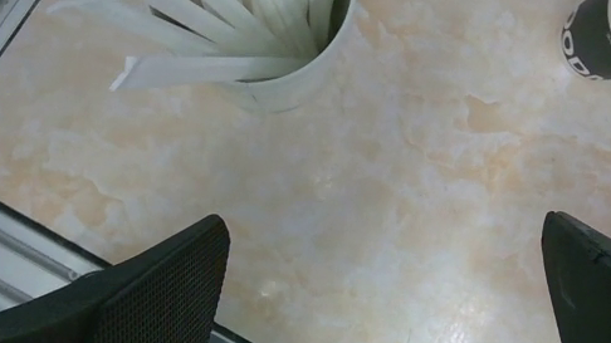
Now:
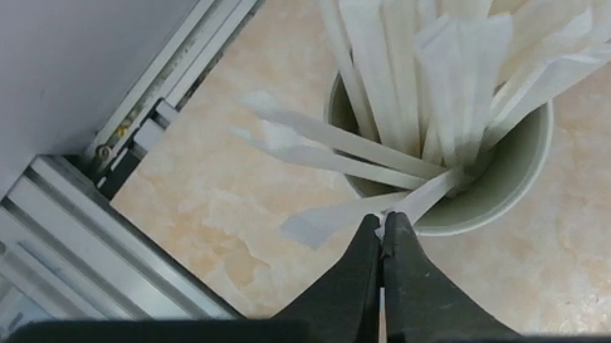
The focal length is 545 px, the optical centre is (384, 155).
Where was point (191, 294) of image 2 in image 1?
[41, 246]
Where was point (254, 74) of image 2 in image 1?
[83, 9]
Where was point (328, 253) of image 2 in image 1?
[185, 178]
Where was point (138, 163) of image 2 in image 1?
out of view
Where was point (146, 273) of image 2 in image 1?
out of view
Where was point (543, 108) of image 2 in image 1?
out of view
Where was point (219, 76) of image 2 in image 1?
[44, 13]
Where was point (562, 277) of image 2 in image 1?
[411, 171]
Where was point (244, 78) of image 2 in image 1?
[72, 14]
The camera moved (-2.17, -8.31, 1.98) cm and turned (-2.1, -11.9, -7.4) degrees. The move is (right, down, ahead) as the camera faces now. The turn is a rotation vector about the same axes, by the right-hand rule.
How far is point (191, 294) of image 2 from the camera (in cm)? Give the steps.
Match in image 1: (41, 246)
Lens distortion: small
Without the rotation = (41, 246) rotated by (2.1, 11.9, 7.4) degrees = (177, 184)
Shift in y = 184 − 294 = -110 px
Pixels from centre = 184 − 155 = 29 px
Depth = (focal length × move down − pixels from centre × move ahead) / shift = (545 × (-8.31) − 29 × 1.98) / (-110) = (-4528.95 − 57.42) / (-110) = -4586.37 / (-110) = 41.7 cm
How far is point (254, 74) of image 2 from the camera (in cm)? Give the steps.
Match in image 1: (83, 9)
Lens distortion: small
Without the rotation = (83, 9) rotated by (2.1, 11.9, 7.4) degrees = (235, -28)
Shift in y = -28 − 74 = -102 px
Pixels from centre = -28 − 155 = -183 px
Depth = (focal length × move down − pixels from centre × move ahead) / shift = (545 × (-8.31) − (-183) × 1.98) / (-102) = (-4528.95 − (-362.34)) / (-102) = -4166.61 / (-102) = 40.8 cm
